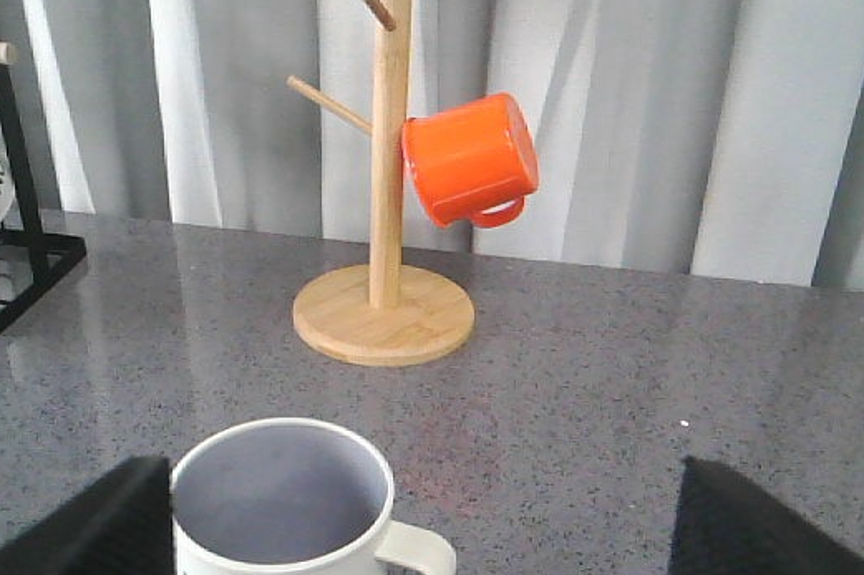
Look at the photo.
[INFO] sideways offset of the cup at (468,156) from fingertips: 0.8 inches right
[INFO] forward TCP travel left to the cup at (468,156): 16.2 inches
